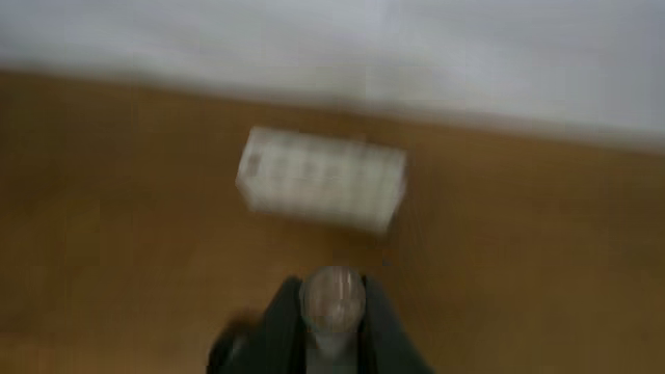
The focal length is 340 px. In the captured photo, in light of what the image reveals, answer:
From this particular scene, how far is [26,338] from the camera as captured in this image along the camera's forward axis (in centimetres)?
38.2

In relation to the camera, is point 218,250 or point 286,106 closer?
point 218,250

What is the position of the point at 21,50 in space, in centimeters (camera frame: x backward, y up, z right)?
(-52.0, 21.5, -47.5)

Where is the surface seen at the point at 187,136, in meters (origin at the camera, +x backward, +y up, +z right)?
(-0.495, 0.078, -0.209)

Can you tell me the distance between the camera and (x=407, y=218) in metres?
0.446

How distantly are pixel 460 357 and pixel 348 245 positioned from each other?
0.177 metres

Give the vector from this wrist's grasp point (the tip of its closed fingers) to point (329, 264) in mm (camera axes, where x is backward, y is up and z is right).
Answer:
(-321, -61, -1)

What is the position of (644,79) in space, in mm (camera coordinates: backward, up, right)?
(-410, 134, 380)

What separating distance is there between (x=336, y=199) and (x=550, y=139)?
0.344m

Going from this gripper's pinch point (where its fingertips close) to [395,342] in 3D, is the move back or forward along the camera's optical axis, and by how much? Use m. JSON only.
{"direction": "back", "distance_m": 0.031}

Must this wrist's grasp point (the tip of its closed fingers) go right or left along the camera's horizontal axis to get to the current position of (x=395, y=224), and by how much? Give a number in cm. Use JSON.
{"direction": "right", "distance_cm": 8.3}

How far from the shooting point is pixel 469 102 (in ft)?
1.596

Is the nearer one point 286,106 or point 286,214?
point 286,214

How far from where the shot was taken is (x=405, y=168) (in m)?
0.476

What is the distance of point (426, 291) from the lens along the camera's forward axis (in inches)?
16.03

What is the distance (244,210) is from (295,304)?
1.250 ft

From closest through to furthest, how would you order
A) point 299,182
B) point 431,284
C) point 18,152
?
point 299,182, point 431,284, point 18,152

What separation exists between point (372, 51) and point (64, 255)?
462 mm

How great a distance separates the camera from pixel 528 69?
422 millimetres

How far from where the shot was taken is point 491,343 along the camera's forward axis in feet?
1.256

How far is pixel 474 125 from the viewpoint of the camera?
508 millimetres

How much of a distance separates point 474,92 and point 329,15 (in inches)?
8.85

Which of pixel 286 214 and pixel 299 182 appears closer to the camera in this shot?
pixel 299 182

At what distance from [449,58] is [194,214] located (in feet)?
1.252

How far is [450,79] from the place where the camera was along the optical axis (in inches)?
17.87

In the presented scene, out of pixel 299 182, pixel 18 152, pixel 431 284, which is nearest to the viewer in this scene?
pixel 299 182

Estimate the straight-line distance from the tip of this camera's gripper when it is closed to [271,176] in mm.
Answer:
286
